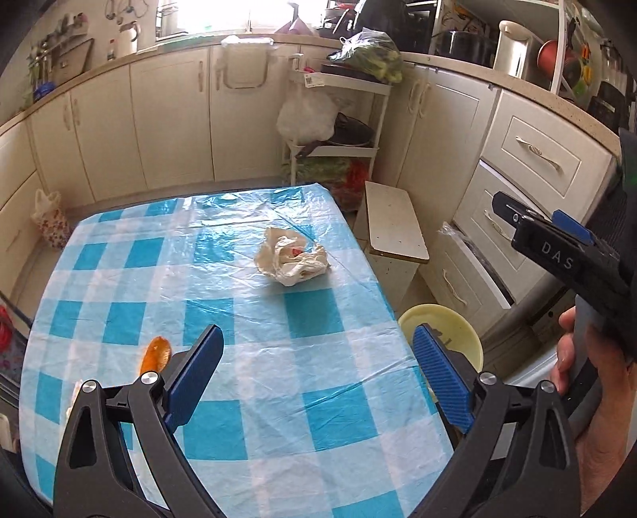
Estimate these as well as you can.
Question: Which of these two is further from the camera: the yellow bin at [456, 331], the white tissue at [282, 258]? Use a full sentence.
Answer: Out of the yellow bin at [456, 331] and the white tissue at [282, 258], the one further from the camera is the yellow bin.

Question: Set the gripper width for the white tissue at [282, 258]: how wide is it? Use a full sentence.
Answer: The real width of the white tissue at [282, 258] is roughly 7.5 centimetres.

